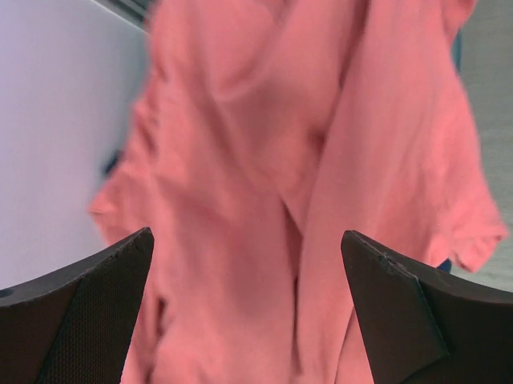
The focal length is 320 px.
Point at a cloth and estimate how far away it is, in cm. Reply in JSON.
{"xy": [300, 122], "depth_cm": 20.0}
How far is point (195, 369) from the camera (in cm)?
22.8
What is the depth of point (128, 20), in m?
0.279
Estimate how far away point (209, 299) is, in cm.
22.3
